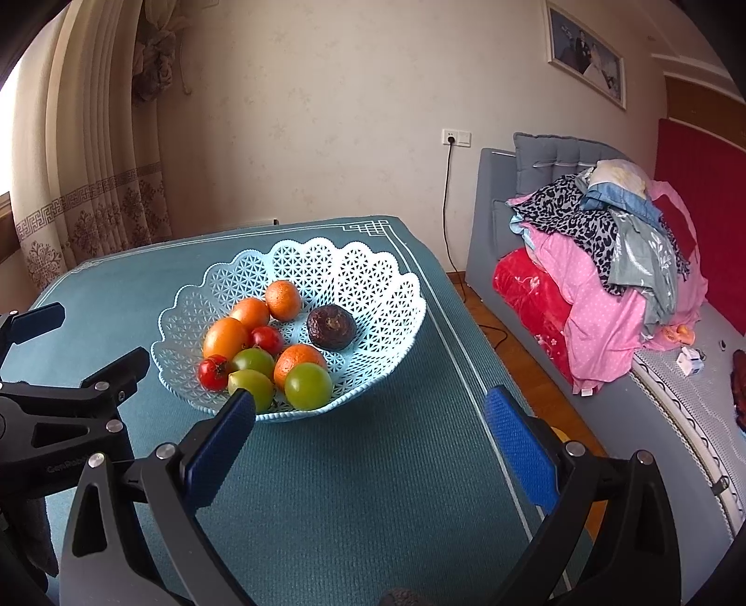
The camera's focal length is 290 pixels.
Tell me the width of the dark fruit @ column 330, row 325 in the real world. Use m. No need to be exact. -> 0.04 m
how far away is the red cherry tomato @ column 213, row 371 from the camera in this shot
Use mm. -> 173 mm
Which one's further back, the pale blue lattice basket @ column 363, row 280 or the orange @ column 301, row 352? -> The pale blue lattice basket
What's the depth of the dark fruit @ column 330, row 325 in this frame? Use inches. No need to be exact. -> 9 in
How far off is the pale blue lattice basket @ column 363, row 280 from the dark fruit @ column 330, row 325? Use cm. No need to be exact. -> 7 cm
